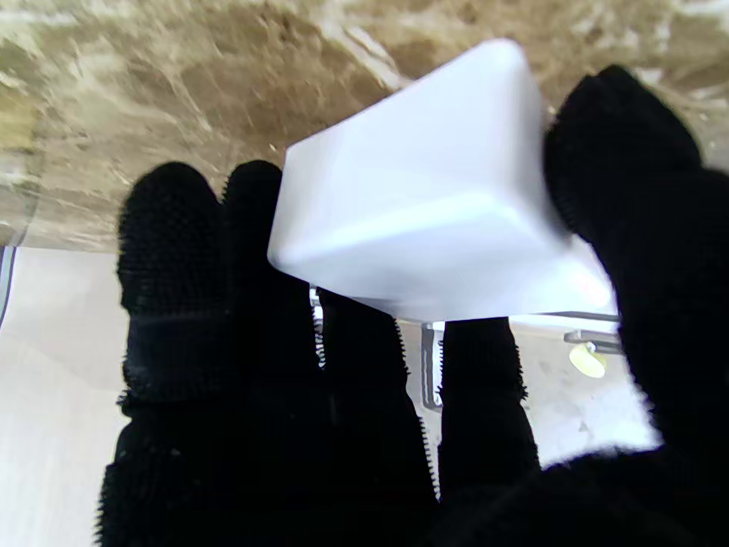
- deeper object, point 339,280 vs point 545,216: Point 339,280
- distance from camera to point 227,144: 202 millimeters
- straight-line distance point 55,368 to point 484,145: 547 millimeters
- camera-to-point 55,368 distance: 469 millimeters
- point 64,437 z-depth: 453 millimeters
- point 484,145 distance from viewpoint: 73 millimeters
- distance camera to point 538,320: 508 millimeters
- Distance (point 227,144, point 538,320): 434 millimeters
